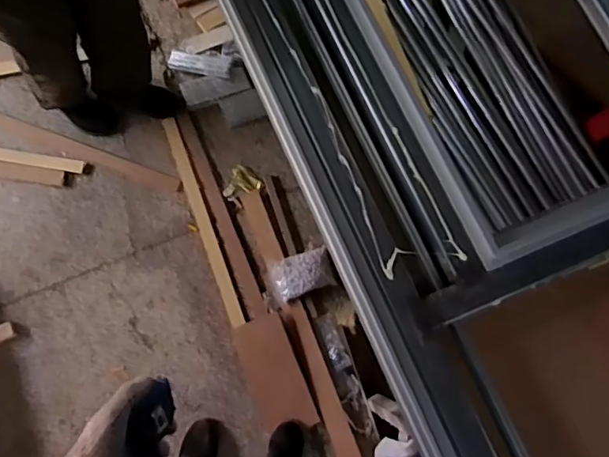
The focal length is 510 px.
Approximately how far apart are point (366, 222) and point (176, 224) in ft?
3.678

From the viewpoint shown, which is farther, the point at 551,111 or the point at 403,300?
the point at 551,111

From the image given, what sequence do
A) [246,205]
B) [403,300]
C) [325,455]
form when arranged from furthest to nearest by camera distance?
1. [246,205]
2. [325,455]
3. [403,300]

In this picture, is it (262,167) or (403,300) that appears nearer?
(403,300)

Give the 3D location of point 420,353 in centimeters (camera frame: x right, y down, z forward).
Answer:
(13.6, 14.6, 59.7)

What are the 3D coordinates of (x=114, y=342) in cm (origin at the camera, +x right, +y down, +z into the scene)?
(-57.1, 34.4, 152.3)

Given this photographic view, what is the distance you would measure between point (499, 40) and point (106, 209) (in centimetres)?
134.5

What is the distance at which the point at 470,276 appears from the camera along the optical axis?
620 millimetres

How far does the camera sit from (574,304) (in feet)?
2.286

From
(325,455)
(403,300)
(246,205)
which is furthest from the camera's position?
(246,205)

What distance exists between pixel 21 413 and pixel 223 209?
852mm

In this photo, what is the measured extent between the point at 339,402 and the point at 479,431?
0.970 metres

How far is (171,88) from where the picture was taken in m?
1.761

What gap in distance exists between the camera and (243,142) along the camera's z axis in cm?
169.0

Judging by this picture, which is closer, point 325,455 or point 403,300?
point 403,300

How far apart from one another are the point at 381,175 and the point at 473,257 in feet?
0.531

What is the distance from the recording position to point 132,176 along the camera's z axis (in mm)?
1674

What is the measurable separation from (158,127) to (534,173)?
1172 millimetres

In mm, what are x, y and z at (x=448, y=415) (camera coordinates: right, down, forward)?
(164, 213, 582)

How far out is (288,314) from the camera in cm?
153.7

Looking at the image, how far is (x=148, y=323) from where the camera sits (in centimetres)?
155.0

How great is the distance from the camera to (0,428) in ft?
4.895

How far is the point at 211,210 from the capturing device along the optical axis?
165.9 centimetres
